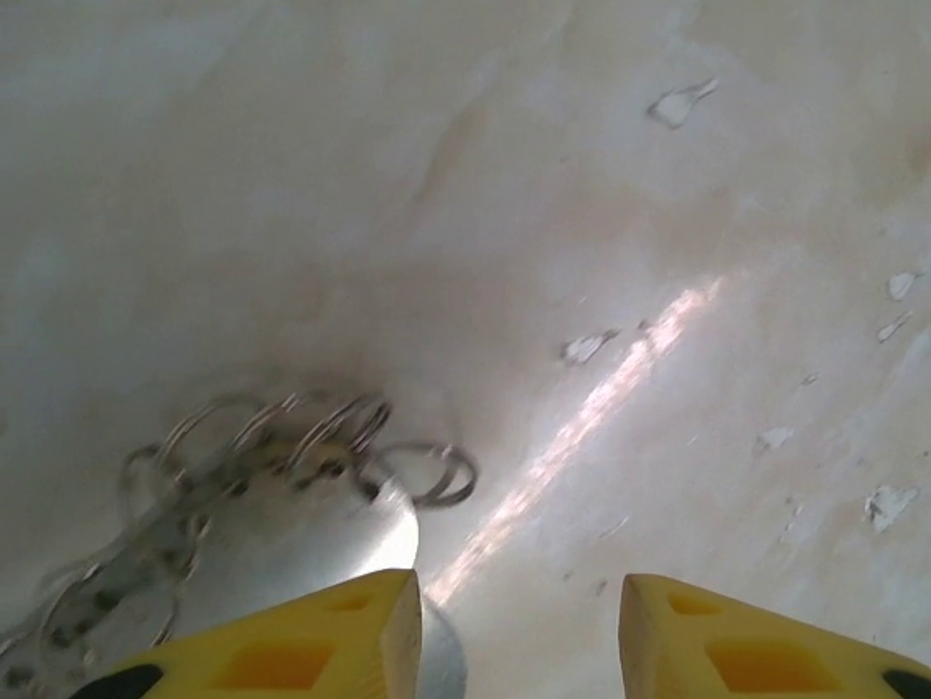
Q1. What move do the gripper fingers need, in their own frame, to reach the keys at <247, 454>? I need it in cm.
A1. 5 to the left / 0 up / 3 forward

